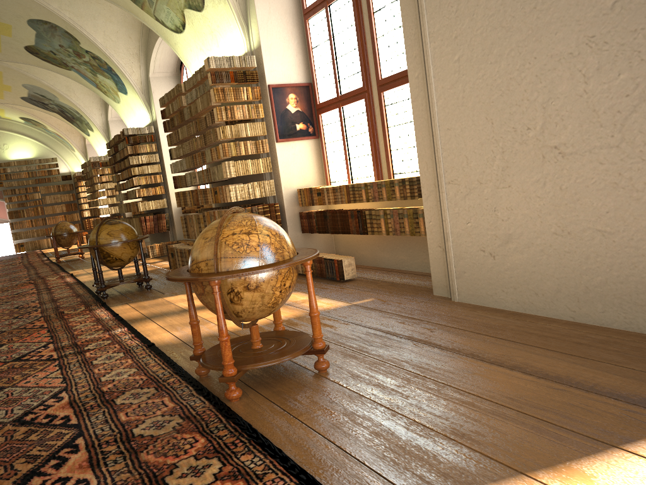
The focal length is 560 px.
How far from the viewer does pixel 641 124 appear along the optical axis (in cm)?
418

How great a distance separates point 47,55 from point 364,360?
1757 cm

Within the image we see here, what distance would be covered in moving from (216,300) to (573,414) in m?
2.50

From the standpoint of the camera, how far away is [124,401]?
4.52 metres

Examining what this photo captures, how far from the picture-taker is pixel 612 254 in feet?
15.0

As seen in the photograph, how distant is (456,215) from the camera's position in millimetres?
6089

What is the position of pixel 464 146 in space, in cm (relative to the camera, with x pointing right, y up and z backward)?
(147, 111, -579)

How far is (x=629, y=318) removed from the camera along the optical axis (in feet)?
14.9

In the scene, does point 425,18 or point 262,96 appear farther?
point 262,96

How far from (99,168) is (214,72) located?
15.7 metres

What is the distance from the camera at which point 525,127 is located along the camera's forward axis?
5086mm

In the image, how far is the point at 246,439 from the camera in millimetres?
3512

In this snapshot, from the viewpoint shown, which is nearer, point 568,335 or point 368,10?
point 568,335

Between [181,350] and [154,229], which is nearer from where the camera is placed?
[181,350]

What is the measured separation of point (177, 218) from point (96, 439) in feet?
44.7

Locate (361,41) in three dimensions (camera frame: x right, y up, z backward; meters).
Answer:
(0.59, 3.25, -8.57)

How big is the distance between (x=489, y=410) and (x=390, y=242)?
18.3ft

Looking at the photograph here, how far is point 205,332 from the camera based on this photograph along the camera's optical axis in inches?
258

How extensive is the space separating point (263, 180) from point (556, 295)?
642 centimetres

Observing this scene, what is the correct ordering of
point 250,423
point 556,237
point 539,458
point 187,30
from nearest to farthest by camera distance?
1. point 539,458
2. point 250,423
3. point 556,237
4. point 187,30

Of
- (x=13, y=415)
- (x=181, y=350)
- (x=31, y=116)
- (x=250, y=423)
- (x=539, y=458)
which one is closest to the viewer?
(x=539, y=458)

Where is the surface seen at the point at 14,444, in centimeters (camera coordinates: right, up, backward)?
(-217, -134, -393)

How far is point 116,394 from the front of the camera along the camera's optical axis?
473cm
